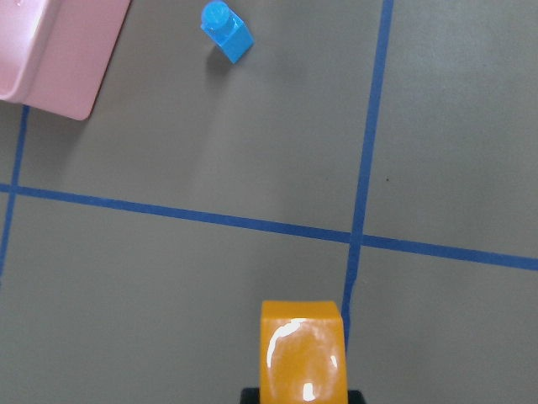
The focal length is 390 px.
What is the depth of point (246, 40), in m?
0.38
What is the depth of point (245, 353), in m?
0.37
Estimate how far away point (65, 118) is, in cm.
44.1
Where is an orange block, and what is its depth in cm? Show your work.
Location: (301, 349)
Edges: (261, 352), (344, 352)
Size in pixels = 344 - 261 = 83 px
Actual size: about 3.2 cm
Distance from the camera = focal length * actual size / size in pixels = 390 * 3.2 / 83 = 15.0 cm
